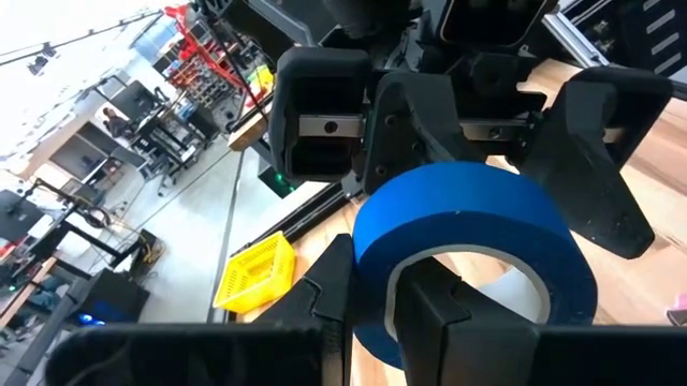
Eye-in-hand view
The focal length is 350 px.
Q1. Give the depth of point column 32, row 279 relative to the camera.
A1. 2.84 metres

Q2. Give the depth of point column 559, row 277 relative to the camera.
A2. 0.08 metres

Q3. Give the depth of point column 148, row 218 relative to the camera.
A3. 4.55 metres

Q4. Give the depth of point column 106, row 47 relative to the camera.
A4. 4.02 metres

Q5. Give the depth of point column 86, row 158 relative to the camera.
A5. 4.15 metres

Q6. Give the depth of point column 600, row 295 relative to the camera.
A6. 0.32 metres

